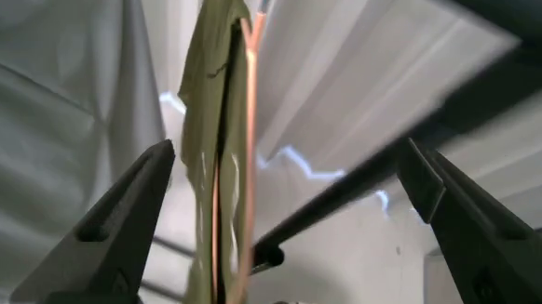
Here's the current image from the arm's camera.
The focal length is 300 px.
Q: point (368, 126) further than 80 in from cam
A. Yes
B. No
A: B. No
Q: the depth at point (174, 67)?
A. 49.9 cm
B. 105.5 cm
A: B. 105.5 cm
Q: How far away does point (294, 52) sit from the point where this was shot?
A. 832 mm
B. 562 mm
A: A. 832 mm
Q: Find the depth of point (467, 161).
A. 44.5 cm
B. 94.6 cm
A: B. 94.6 cm
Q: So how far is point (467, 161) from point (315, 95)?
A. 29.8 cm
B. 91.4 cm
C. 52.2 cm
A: C. 52.2 cm
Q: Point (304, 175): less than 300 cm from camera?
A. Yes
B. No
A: A. Yes
